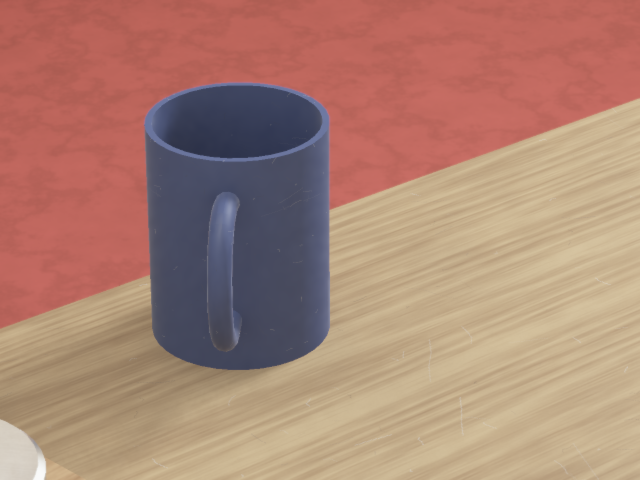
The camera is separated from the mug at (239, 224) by 40.0 inches.
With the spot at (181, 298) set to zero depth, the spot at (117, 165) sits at 75.3 inches.
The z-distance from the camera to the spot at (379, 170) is 115.7 inches.
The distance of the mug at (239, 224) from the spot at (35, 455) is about 11.3 inches.
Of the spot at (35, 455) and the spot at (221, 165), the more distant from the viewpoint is the spot at (221, 165).
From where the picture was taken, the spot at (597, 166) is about 47.8 inches away.
